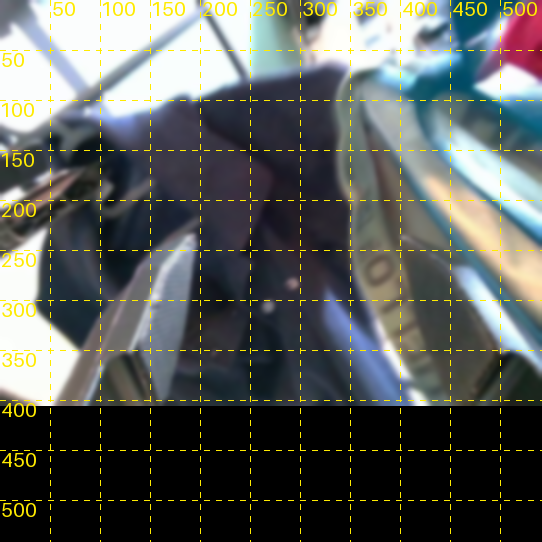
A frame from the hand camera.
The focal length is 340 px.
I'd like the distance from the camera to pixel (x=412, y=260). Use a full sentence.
The distance from the camera to pixel (x=412, y=260) is 10.1 cm.
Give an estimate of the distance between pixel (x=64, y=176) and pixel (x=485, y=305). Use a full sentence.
Taking depth into account, pixel (x=64, y=176) and pixel (x=485, y=305) are 23.5 cm apart.
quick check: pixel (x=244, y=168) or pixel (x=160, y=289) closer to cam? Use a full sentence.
In the comparison between pixel (x=244, y=168) and pixel (x=160, y=289), the closer to the camera is pixel (x=160, y=289).
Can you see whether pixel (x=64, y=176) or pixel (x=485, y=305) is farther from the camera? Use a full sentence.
As for pixel (x=64, y=176) and pixel (x=485, y=305), the farther away is pixel (x=64, y=176).
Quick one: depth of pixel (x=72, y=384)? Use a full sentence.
In this image, the depth of pixel (x=72, y=384) is roughly 6.1 cm.
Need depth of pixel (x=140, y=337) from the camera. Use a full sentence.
From where the picture was taken, pixel (x=140, y=337) is about 6.7 cm away.
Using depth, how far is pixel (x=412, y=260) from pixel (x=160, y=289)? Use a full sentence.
The segment joining pixel (x=412, y=260) and pixel (x=160, y=289) has a length of 7.1 cm.
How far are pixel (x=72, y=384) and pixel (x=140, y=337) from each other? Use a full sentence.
The distance of pixel (x=72, y=384) from pixel (x=140, y=337) is about 1.3 cm.
